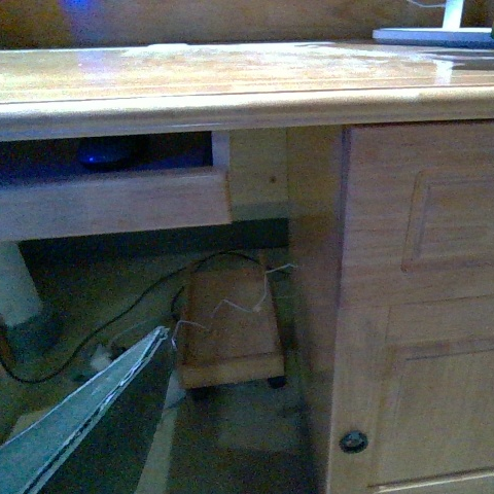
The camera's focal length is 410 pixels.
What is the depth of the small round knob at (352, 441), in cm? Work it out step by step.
Physical size: about 4.0 cm
Opposite edges: (340, 441), (367, 441)
Apparent size = 367 - 340 = 27 px
Distance from the camera = focal length * physical size / apparent size = 410 * 4.0 / 27 = 60.7 cm
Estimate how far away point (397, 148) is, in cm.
34.6
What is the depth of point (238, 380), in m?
1.087
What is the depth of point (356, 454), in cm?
59.2
